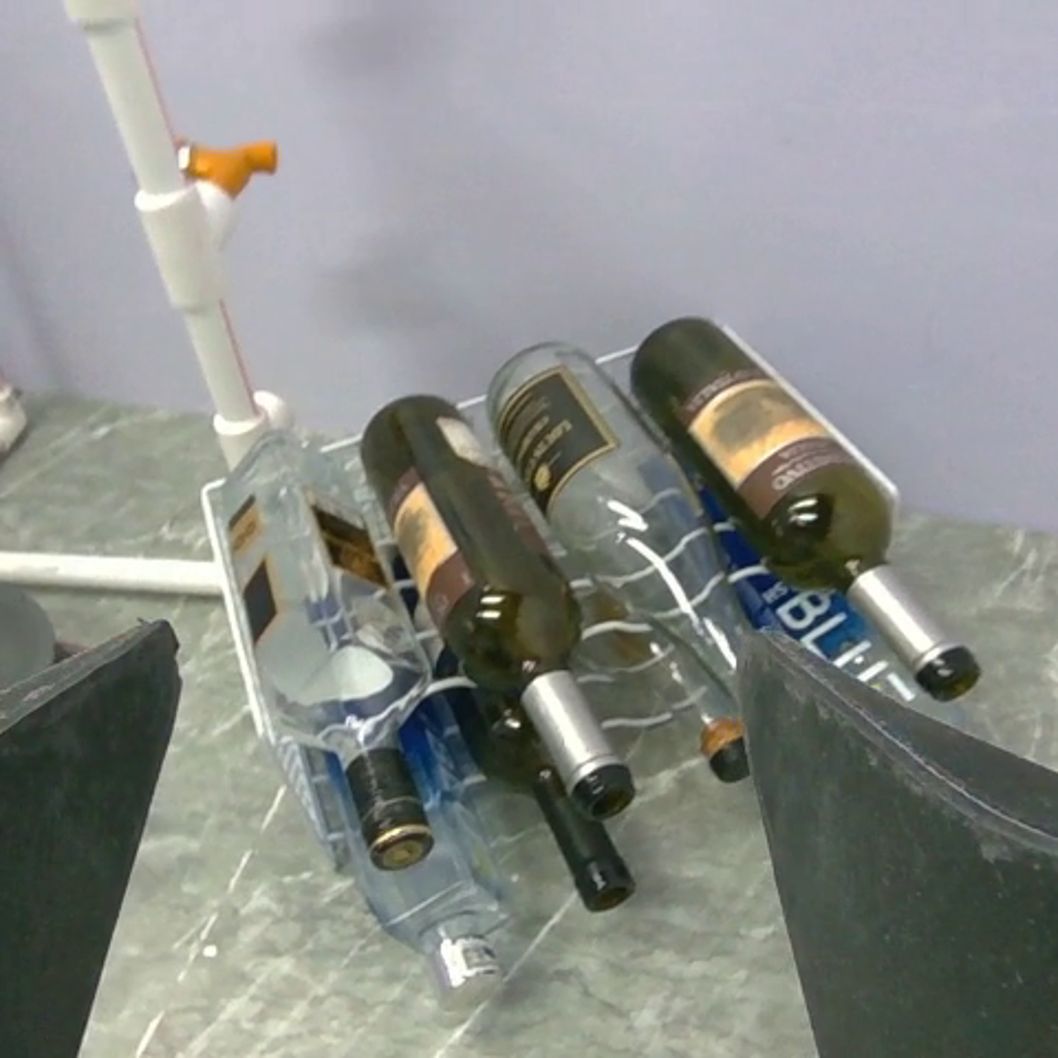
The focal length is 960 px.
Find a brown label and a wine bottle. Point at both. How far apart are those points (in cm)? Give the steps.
Brown label: at (552, 430), depth ≈ 55.6 cm
Wine bottle: at (605, 479), depth ≈ 53.1 cm
Gap in the image plane ≈ 4.0 cm
Depth gap = 55.6 - 53.1 = 2.5 cm
Distance = sqrt(gap in the image plane^2 + depth gap^2) = sqrt(4.0^2 + 2.5^2) = 4.7 cm
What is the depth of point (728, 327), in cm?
67.7
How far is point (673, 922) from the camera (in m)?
0.522
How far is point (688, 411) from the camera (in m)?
0.575
